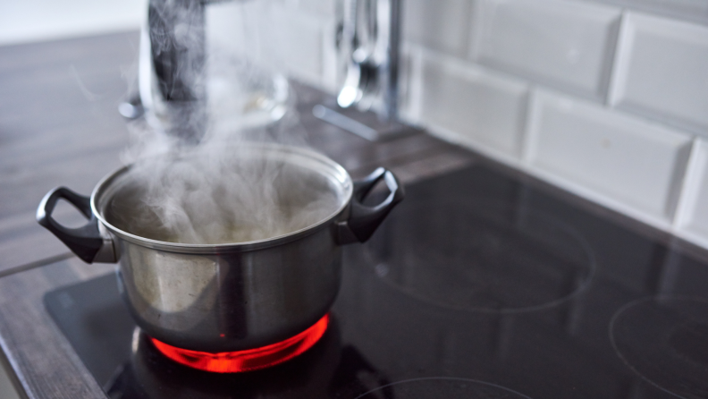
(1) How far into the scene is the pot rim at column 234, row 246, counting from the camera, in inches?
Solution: The depth is 27.7 in.
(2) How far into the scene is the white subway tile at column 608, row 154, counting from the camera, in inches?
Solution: The depth is 40.2 in.
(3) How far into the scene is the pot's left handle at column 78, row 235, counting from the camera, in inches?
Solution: The depth is 29.6 in.
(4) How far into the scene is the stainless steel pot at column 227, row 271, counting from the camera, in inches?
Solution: The depth is 28.1 in.
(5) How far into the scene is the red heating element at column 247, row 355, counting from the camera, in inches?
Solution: The depth is 30.9 in.
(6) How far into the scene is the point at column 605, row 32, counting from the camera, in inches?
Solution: The depth is 38.5 in.
